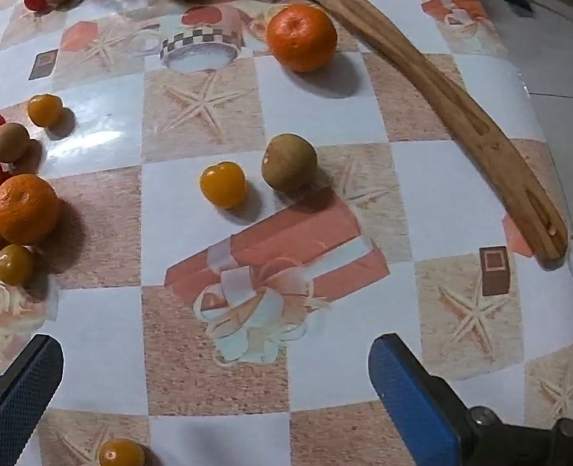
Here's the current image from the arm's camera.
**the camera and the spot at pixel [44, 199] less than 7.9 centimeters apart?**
no

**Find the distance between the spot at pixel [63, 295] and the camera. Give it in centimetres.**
15.9

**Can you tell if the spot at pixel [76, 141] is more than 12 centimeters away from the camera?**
yes

